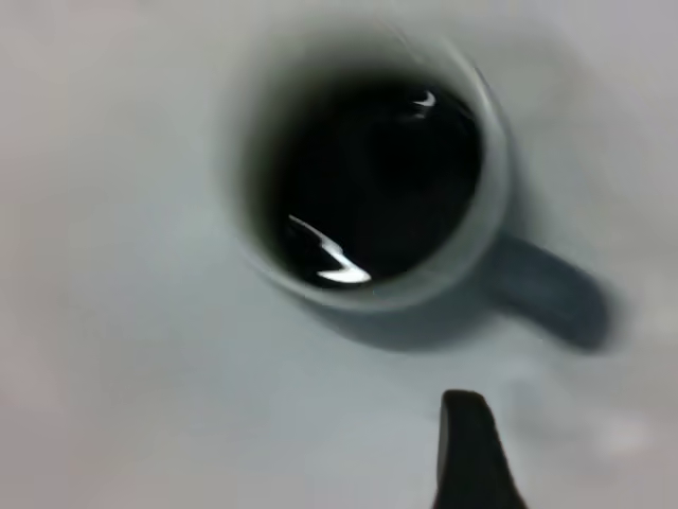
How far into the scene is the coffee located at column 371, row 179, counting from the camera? 0.283 m.
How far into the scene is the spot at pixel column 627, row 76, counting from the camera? 0.258 m.
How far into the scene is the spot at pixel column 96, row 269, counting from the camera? 0.314 m.
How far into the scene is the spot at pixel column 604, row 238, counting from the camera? 0.250 m.
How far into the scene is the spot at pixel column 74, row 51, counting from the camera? 0.342 m.
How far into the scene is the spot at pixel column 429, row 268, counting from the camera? 0.268 m.
